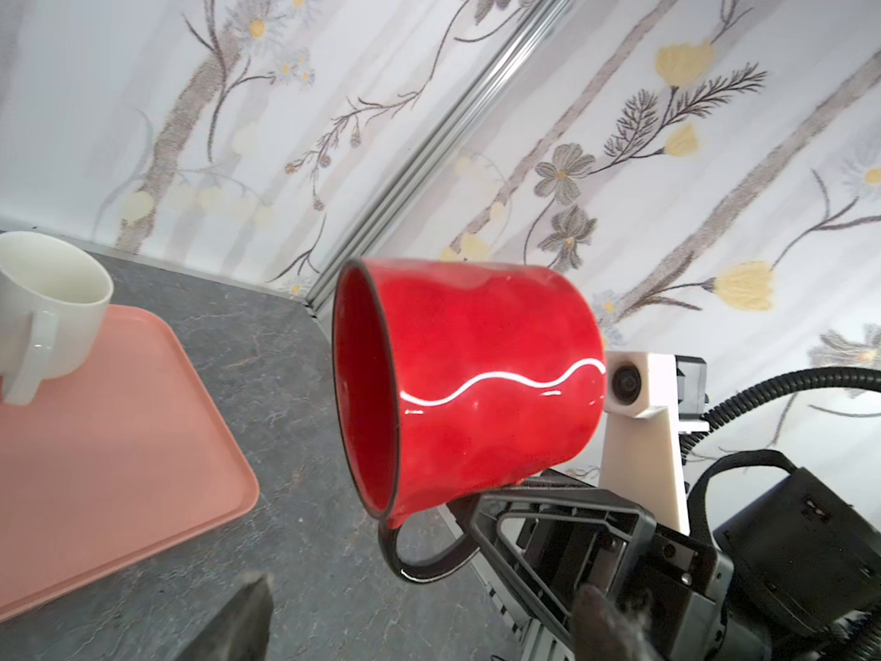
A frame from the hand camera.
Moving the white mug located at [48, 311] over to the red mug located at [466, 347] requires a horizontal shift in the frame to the right.
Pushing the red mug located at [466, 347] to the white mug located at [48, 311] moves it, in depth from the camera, farther
